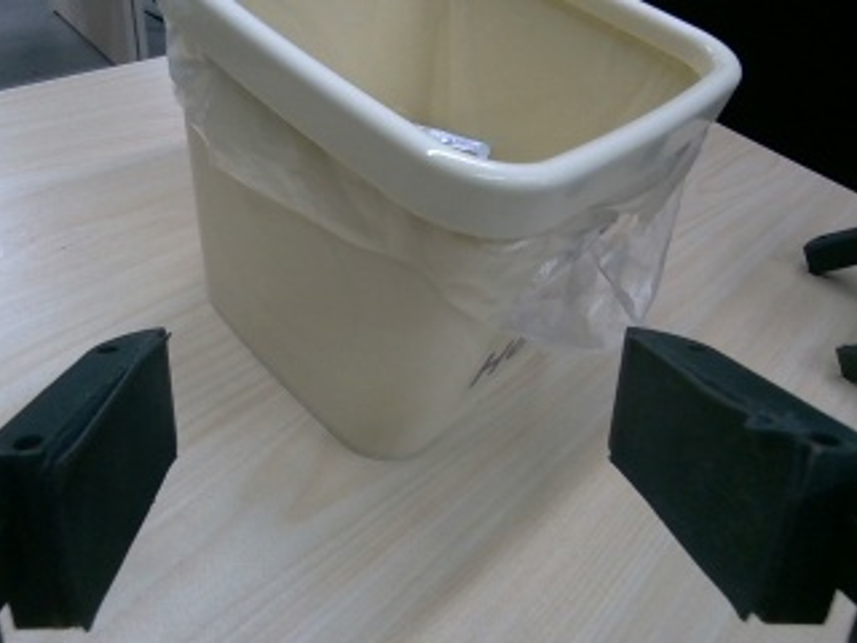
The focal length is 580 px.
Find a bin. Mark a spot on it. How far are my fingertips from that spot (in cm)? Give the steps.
Where the fingertips would meet: pixel (400, 360), depth ≈ 11.4 cm
Bin: pixel (346, 322), depth ≈ 19.8 cm
Ahead = object depth − fingertip depth = 19.8 − 11.4 = 8.4 cm
Right of the fingertips ≈ -1.1 cm
Down from the fingertips ≈ -0.7 cm
Distance = √(ahead² + right² + down²) = √(8.4² + (-1.1)² + (-0.7)²) = 8.5 cm
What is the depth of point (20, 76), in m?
1.587
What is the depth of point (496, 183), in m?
0.131
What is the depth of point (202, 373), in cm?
26.0
